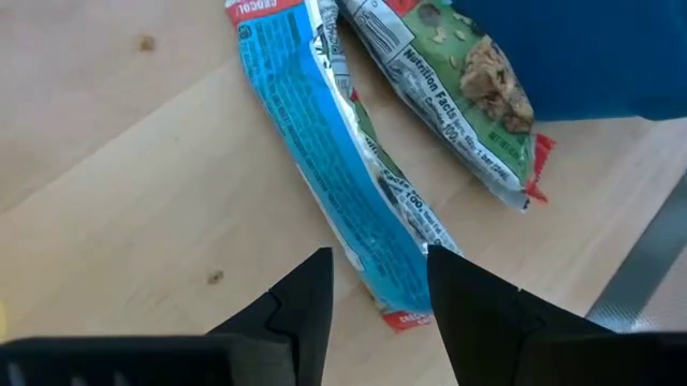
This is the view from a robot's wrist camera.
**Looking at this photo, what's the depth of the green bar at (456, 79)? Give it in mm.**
about 123 millimeters

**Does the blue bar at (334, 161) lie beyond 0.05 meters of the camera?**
yep

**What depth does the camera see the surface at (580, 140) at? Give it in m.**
about 0.168 meters

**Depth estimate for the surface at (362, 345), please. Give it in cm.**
about 14.1 centimeters

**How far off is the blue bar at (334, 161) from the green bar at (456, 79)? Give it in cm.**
about 5.4 centimeters

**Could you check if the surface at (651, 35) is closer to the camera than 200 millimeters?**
yep

